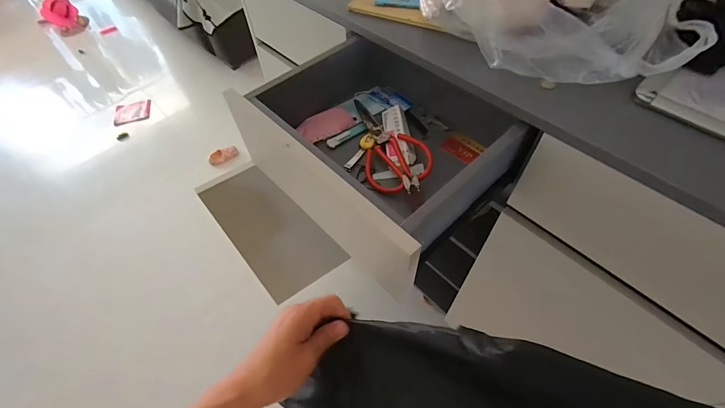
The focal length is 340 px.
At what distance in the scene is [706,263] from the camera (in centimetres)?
51.5

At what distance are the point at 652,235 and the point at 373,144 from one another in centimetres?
52.8

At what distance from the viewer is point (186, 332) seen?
1.499 metres

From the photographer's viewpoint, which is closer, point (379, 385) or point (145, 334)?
point (379, 385)

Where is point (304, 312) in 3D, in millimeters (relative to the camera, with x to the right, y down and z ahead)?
(-53, 99, 309)

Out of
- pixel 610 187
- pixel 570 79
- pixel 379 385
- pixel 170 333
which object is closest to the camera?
pixel 379 385

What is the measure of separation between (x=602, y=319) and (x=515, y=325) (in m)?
0.192

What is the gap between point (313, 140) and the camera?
24.23 inches

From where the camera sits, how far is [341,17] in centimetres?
65.3

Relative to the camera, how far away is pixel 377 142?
59.6 cm

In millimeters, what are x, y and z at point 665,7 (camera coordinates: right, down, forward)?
(413, -268, 459)

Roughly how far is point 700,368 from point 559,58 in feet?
1.567

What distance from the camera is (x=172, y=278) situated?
1.529 meters

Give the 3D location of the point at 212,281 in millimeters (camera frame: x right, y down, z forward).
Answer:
(-681, 352, 1533)

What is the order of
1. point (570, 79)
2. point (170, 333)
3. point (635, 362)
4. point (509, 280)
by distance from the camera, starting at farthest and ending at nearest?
point (170, 333), point (509, 280), point (635, 362), point (570, 79)

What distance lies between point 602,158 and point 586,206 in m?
0.373

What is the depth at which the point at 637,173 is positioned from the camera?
0.401 m

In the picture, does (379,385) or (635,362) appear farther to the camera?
(635,362)

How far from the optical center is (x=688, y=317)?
540 mm

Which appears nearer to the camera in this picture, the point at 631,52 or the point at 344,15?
the point at 631,52

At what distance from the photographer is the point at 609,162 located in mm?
417

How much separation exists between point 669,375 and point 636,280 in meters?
0.180

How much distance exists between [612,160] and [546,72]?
151 millimetres
